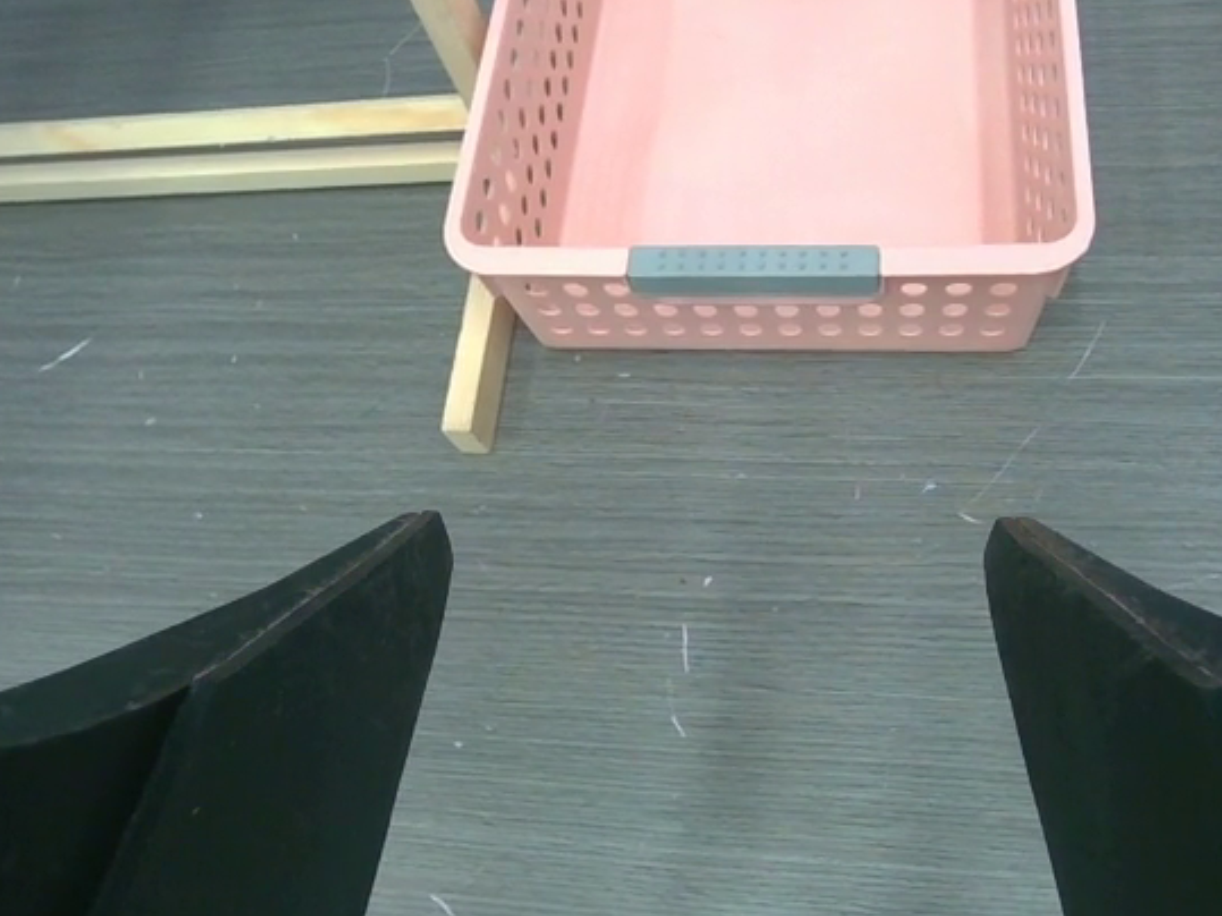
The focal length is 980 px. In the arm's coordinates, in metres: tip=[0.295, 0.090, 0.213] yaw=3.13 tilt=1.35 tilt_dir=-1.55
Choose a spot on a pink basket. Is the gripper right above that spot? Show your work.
Pink basket: pixel (778, 146)
Going straight down, the gripper lands at: (804, 744)
Error right in the image ≈ 0.000 m
Error up in the image ≈ 0.247 m
Image right, in the arm's axes = (cos(yaw), sin(yaw)) = (cos(3.13), sin(3.13)) = (-1.000, 0.012)
Image up, in the arm's axes = (-sin(yaw), cos(yaw)) = (-0.012, -1.000)
Move = error right × image right + error up × image up = 0.000 × (-1.000, 0.012) + 0.247 × (-0.012, -1.000) = (-0.003, -0.247) m
Goal = tip + move = (0.295, 0.090) + (-0.003, -0.247) = (0.292, -0.157) m
Distance to move = √((-0.003)² + (-0.247)²) = 0.247 m
Lined up (within 0.02 m)? 0.247 ≥ 0.02, so no
